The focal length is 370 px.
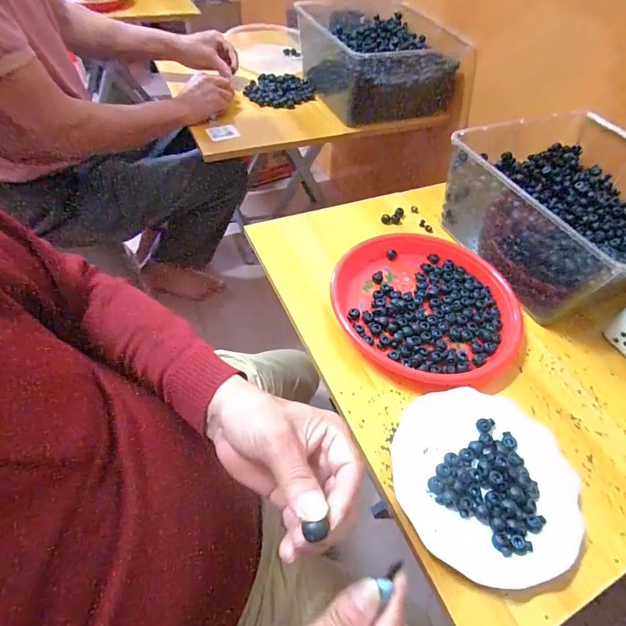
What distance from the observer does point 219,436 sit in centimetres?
28.6

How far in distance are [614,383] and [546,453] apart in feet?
0.577

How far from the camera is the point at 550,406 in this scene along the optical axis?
1.471ft

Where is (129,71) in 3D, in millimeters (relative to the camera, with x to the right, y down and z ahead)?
(-651, -853, 1367)

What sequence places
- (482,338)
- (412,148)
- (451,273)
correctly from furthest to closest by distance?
(412,148), (451,273), (482,338)

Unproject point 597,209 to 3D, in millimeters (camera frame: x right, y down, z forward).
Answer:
(461, -166, 606)

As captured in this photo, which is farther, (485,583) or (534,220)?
(534,220)

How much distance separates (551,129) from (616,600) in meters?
0.880

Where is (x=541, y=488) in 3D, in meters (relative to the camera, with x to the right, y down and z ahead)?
(0.234, 0.180, 0.372)

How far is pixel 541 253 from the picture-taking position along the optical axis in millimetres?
509

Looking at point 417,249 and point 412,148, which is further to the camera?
point 412,148

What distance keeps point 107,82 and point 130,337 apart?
150.2 cm

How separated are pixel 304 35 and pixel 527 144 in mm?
639

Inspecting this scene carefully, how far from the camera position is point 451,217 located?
0.617m

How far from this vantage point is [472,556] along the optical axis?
1.077ft

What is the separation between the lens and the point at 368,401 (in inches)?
17.13

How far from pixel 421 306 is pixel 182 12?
135.9 centimetres

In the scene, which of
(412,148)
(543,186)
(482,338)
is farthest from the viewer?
(412,148)

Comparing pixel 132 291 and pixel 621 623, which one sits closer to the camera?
pixel 132 291

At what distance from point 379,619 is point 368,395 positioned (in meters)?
0.236

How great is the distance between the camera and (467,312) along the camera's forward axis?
0.513 metres

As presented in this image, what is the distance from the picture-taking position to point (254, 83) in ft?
3.046

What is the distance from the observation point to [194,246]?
1.056 metres
